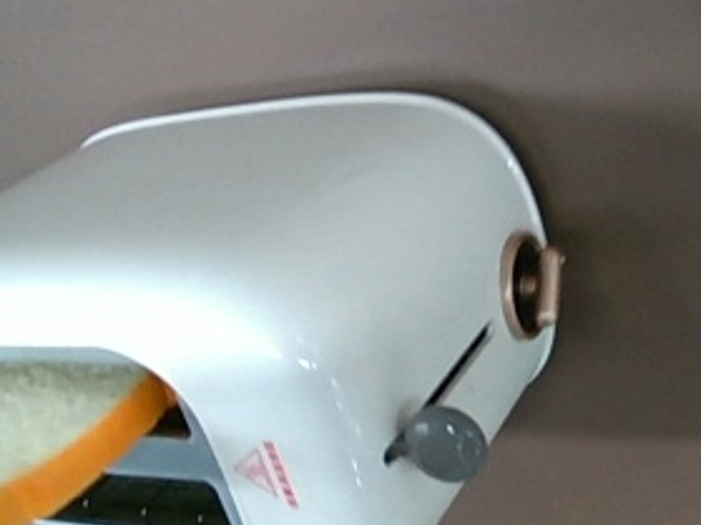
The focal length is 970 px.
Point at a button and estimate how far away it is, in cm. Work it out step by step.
Pixel: (443, 448)
Edges: (405, 429), (485, 458)
Size in the image = √((485 − 405)² + (458 − 429)²) = 85 px
True size ≈ 2.4 cm
Depth = focal length × true size / size in the image = 970 × 2.4 / 85 = 27.4 cm
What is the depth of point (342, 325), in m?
0.269
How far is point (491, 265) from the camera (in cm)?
33.3
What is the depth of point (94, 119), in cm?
44.4
